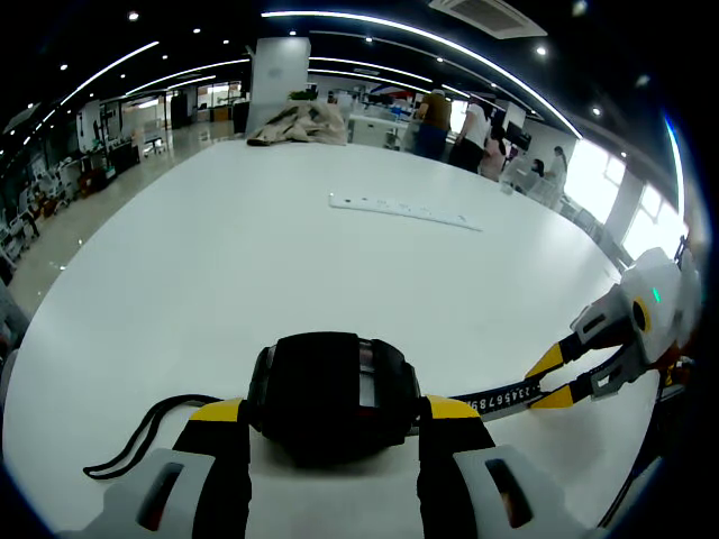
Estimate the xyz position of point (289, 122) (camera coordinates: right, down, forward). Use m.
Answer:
(-0.227, -0.667, 0.799)

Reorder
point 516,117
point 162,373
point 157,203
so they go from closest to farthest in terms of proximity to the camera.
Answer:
point 162,373, point 157,203, point 516,117

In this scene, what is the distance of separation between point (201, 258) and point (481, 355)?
0.318 meters

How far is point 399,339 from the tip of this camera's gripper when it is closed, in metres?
0.099

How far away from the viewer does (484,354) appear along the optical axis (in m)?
0.200

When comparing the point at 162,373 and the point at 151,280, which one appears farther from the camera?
the point at 151,280

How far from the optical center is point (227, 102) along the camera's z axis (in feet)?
12.930

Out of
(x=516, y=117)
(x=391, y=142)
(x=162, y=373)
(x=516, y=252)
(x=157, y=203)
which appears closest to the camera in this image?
(x=162, y=373)

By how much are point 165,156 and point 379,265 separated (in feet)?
15.143

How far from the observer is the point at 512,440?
0.441ft

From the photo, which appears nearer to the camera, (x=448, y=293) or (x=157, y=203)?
(x=448, y=293)

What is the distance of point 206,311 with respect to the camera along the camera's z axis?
19.3 cm

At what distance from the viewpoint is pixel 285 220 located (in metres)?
0.318

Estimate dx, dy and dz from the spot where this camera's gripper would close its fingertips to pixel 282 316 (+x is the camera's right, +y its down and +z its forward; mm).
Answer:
(-58, -31, 88)

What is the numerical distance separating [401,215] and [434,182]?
0.307m

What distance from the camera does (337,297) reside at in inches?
9.04

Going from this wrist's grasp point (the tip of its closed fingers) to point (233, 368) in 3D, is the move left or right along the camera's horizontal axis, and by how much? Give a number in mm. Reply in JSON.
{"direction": "left", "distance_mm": 89}

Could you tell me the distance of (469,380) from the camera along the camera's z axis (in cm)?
17.9

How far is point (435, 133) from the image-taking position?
2062 mm

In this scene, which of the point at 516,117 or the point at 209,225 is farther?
the point at 516,117

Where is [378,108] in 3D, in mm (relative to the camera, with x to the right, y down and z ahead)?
(724, -3825, 4096)

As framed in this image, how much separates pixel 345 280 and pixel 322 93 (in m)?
6.252

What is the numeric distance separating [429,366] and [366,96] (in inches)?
250.73

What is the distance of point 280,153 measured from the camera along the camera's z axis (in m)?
0.593

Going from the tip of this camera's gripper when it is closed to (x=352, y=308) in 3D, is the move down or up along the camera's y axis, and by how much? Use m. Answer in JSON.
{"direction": "up", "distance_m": 0.037}

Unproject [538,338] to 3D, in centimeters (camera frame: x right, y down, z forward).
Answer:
(24.7, 6.8, 22.3)

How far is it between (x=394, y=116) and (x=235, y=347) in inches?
214.64
